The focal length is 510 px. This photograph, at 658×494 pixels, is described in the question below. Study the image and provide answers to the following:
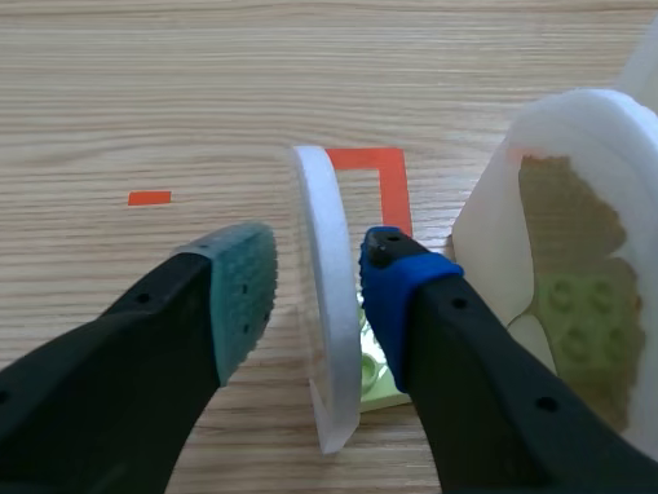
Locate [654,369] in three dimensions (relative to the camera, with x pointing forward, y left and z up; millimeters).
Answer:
(83, -56, -21)

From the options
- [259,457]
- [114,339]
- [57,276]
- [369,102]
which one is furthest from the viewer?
[369,102]

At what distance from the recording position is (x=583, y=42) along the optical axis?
23.0 centimetres

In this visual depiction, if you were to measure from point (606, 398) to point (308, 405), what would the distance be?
0.295 feet

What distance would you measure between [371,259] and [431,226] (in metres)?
0.088

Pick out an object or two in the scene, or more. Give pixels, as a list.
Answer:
- thin white disc [327, 321]
- brownish leaf [568, 198]
- green studded brick [577, 311]

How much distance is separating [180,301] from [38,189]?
0.460 ft

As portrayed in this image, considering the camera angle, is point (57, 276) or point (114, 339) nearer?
point (114, 339)

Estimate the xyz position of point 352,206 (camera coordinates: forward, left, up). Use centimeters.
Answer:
(19.1, -0.9, 1.5)

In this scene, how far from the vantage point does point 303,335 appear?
0.168 metres

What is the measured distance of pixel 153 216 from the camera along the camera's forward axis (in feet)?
0.619

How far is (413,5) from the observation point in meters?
0.239

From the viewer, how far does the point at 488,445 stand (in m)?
0.067

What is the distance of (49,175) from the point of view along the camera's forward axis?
0.196 meters

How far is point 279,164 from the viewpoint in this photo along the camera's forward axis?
7.83 inches

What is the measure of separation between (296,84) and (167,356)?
6.27 inches

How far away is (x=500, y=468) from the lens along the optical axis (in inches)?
2.51

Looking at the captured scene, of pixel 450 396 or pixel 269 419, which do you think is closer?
pixel 450 396
